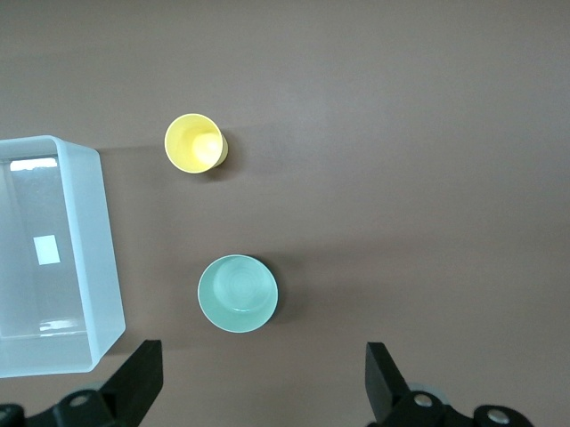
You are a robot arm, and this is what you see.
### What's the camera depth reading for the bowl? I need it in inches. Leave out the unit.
21.9

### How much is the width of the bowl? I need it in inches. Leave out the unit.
4.8

